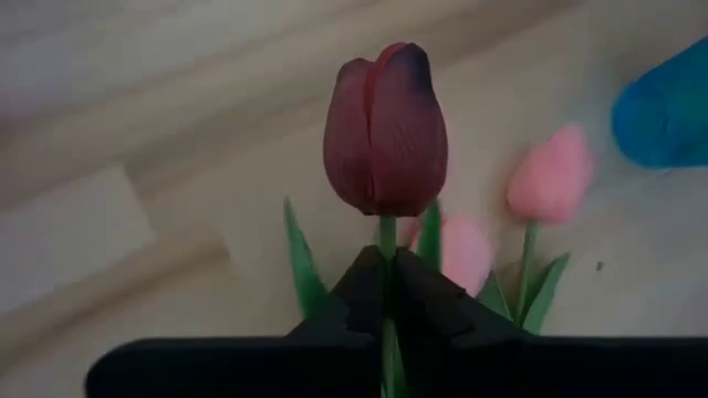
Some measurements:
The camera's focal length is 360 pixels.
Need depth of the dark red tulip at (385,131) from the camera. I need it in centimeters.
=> 9.0
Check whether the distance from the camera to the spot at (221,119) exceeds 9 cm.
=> yes
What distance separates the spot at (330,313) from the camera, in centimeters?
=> 6.5
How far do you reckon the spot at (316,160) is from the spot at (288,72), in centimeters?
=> 4.8
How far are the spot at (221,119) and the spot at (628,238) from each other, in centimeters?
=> 23.0
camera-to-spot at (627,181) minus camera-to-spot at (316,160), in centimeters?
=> 2.8
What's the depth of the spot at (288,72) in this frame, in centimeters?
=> 18.0
